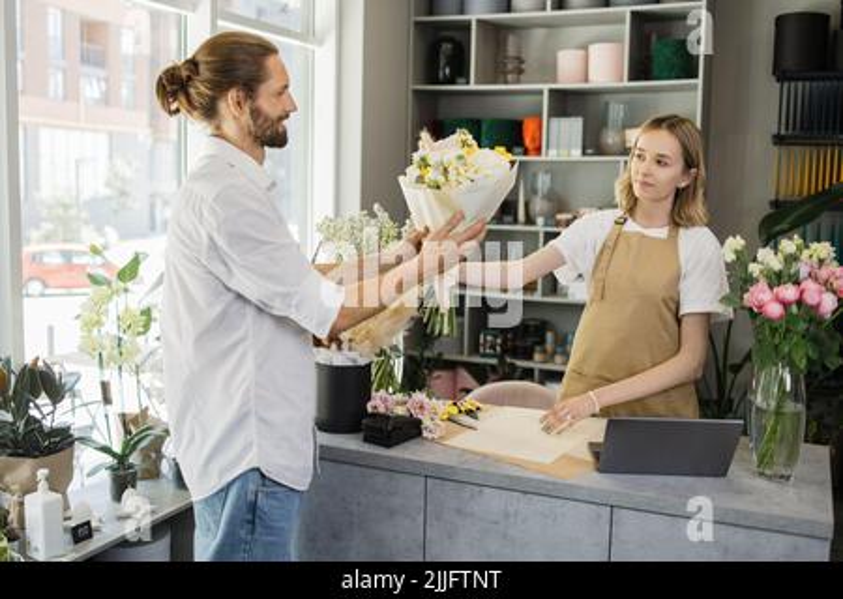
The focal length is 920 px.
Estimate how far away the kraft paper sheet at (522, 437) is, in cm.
219.5
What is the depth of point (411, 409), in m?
2.293
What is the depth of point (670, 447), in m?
1.936
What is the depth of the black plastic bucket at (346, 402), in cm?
225.4
